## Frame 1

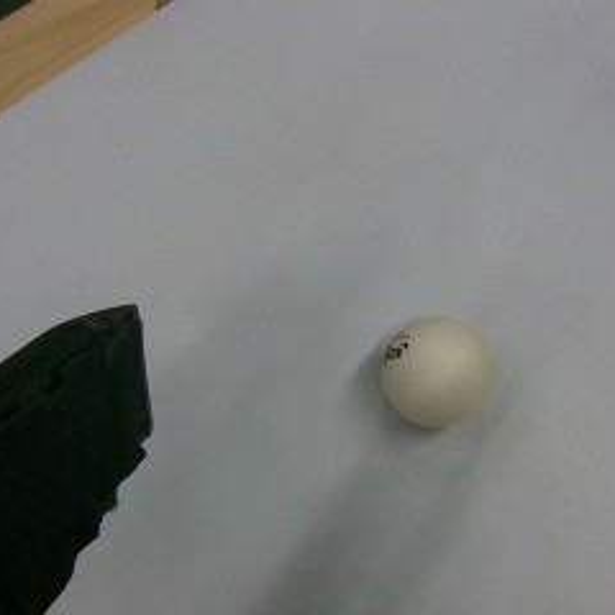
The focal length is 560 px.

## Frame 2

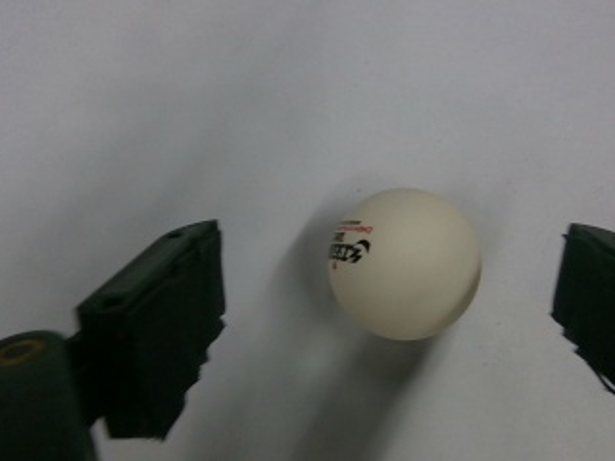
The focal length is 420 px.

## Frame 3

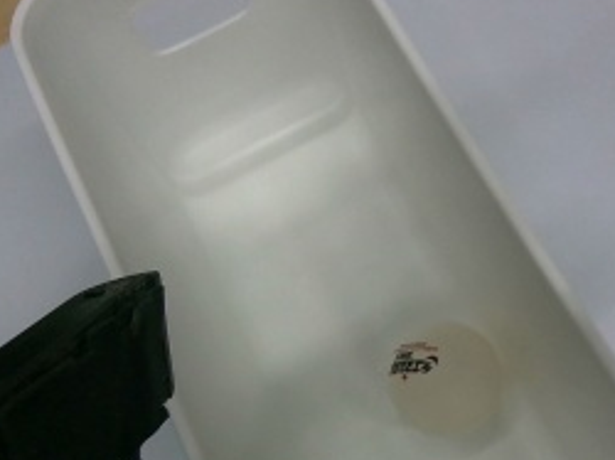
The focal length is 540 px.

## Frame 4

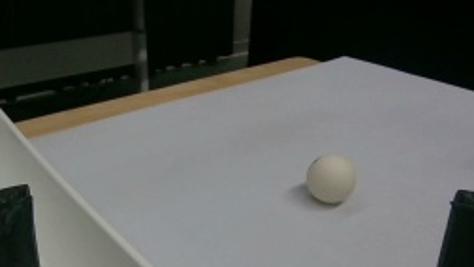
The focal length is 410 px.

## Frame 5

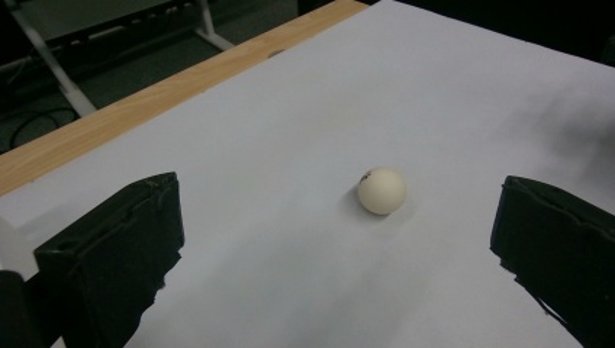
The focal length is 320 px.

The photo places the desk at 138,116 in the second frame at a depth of 5.1 inches.
